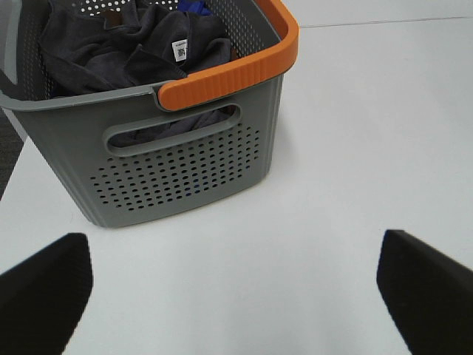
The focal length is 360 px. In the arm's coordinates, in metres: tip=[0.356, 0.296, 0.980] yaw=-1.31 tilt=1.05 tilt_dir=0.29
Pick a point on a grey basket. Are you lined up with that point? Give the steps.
Grey basket: at (178, 170)
Going straight down, the gripper lands: below the picture
Error right in the picture ≈ -0.058 m
Error up in the picture ≈ 0.167 m
Picture right, in the arm's axes = (cos(yaw), sin(yaw)) = (cos(-1.31), sin(-1.31)) = (0.258, -0.966)
Picture up, in the arm's axes = (-sin(yaw), cos(yaw)) = (0.966, 0.258)
Move = error right × picture right + error up × picture up = -0.058 × (0.258, -0.966) + 0.167 × (0.966, 0.258) = (0.146, 0.099) m
Target = tip + move = (0.356, 0.296) + (0.146, 0.099) = (0.502, 0.395) m
Length of the move = √(0.146² + 0.099²) = 0.176 m
Lined up (within 0.02 m)? 0.176 ≥ 0.02, so no
